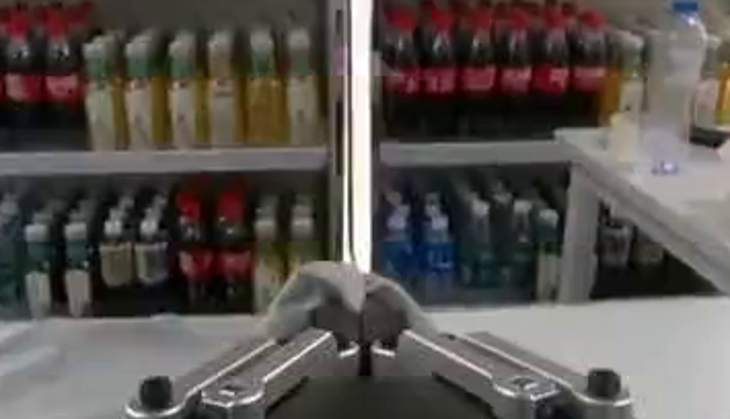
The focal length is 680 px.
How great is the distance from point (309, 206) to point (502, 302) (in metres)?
0.429

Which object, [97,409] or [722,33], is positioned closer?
[97,409]

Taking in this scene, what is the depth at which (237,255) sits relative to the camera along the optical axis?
1286 millimetres

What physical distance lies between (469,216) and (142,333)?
897 millimetres

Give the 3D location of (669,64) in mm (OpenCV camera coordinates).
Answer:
(386, -185, 867)

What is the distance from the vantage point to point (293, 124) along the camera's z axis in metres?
1.234

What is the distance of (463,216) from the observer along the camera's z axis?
4.347 feet

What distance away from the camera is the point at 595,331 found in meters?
0.524

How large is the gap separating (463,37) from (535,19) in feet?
0.518

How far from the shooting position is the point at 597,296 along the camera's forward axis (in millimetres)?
1381

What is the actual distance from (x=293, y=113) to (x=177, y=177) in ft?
1.169

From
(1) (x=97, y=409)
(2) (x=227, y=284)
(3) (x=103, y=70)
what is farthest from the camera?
(2) (x=227, y=284)

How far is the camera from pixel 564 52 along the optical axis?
124.8 cm

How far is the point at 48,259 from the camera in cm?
127.4

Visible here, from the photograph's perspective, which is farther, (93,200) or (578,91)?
(93,200)

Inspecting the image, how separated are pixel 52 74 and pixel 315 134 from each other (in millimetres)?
478

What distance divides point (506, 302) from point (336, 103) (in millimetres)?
543

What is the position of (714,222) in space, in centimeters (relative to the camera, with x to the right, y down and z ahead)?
(37.7, 1.4, 74.7)

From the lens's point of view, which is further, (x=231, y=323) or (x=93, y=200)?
(x=93, y=200)

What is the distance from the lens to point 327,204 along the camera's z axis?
1.352 m

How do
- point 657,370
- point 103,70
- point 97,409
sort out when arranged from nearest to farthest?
point 97,409 → point 657,370 → point 103,70

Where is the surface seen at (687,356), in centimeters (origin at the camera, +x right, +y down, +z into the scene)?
(22.8, 10.4, 49.4)

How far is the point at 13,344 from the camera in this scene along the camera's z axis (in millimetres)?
479
